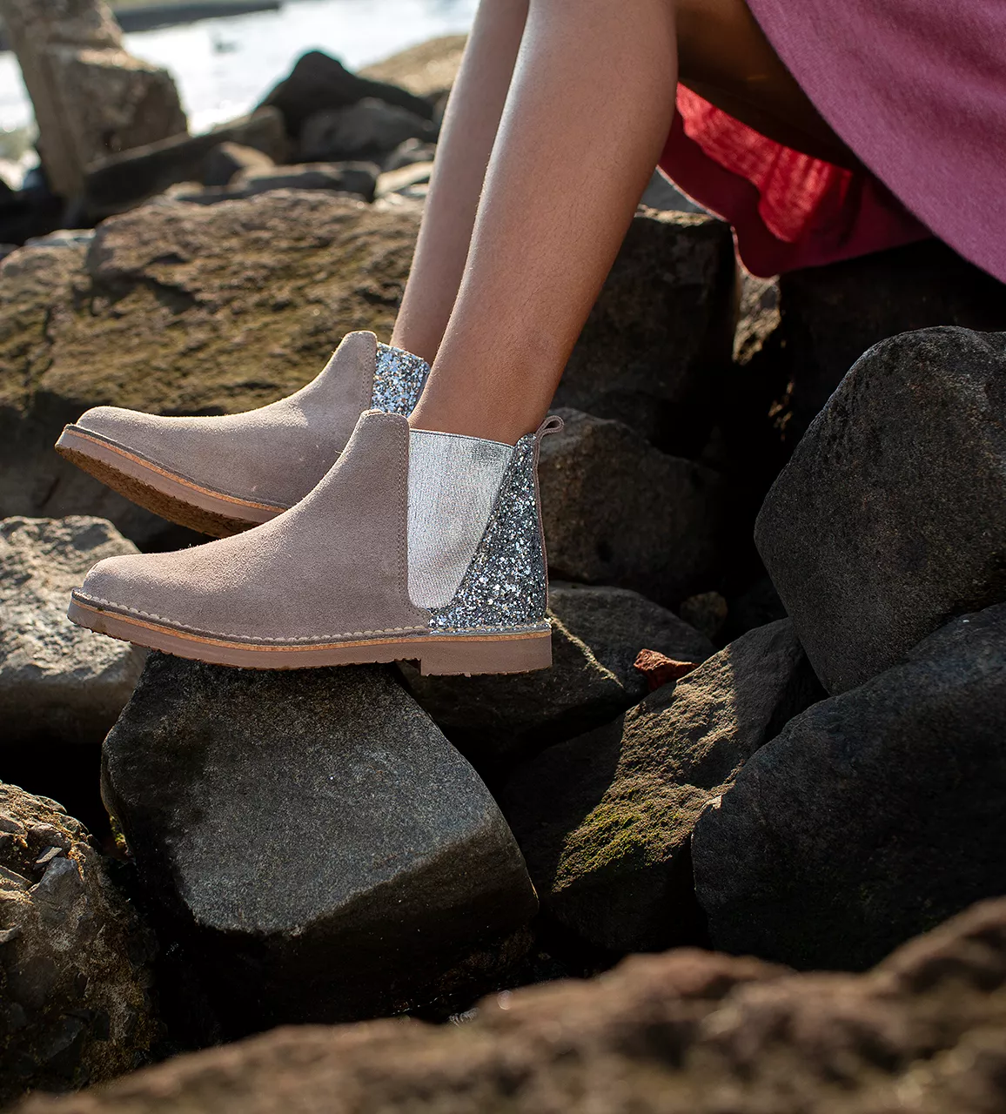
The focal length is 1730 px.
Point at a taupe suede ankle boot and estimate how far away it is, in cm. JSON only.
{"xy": [360, 568], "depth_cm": 95.0}
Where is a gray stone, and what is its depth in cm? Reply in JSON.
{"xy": [313, 842], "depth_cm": 90.9}
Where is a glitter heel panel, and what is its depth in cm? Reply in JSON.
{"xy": [506, 553], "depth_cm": 99.1}
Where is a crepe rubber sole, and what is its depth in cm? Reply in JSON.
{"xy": [328, 653], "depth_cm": 94.0}
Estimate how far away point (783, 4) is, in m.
1.017
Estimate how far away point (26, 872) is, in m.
0.888
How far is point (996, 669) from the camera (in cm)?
79.5
